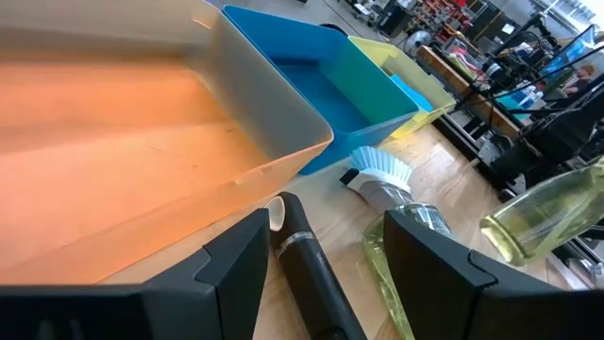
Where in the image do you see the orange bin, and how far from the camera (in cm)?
[124, 142], 22.2 cm

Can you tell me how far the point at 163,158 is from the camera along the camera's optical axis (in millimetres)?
231

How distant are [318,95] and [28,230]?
0.378 m

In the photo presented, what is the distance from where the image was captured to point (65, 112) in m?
0.212

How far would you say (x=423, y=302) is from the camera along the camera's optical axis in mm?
79

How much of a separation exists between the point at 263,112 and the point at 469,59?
74.59 inches

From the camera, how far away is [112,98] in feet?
0.794

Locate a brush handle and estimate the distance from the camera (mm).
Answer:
(304, 260), 206 mm

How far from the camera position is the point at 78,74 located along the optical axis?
240 mm

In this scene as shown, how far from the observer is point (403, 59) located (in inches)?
27.16

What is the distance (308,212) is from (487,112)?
4.882 ft

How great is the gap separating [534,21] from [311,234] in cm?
315.2

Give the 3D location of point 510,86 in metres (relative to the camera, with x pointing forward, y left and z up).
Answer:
(1.593, -1.085, 0.456)

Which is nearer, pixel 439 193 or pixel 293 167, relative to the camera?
pixel 293 167

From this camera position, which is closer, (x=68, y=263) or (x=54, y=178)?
(x=68, y=263)

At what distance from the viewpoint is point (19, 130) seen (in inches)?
7.33

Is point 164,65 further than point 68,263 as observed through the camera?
Yes

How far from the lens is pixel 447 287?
6.9 centimetres

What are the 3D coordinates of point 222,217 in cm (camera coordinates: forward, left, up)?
(22.3, 6.0, -3.3)
